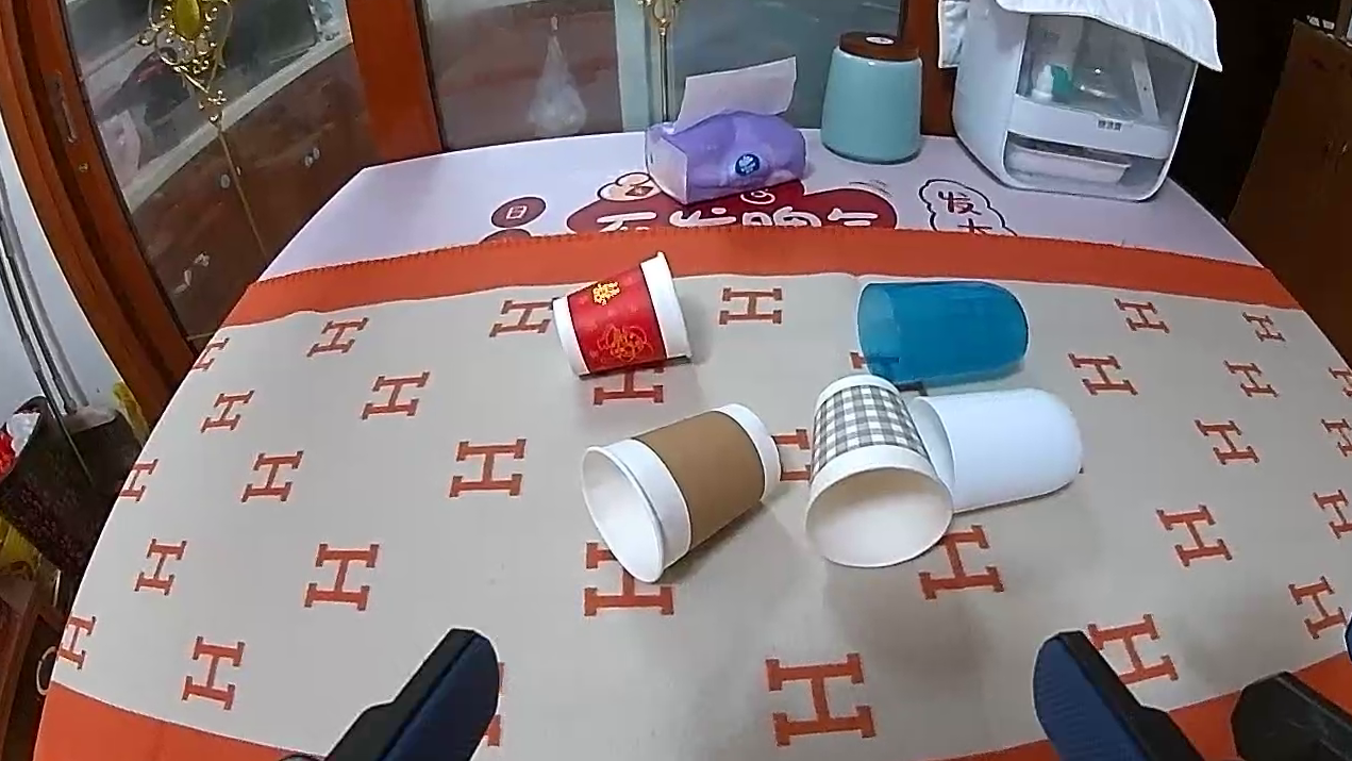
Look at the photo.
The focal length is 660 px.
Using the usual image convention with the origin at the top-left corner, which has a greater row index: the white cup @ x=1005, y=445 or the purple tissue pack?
the white cup
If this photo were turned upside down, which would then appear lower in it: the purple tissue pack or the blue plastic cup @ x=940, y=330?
the purple tissue pack
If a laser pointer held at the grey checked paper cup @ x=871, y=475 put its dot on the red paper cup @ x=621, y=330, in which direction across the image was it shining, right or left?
left
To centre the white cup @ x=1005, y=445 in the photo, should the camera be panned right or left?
right
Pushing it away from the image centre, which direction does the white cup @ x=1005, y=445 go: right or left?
right
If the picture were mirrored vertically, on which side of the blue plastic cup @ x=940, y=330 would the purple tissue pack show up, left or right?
left
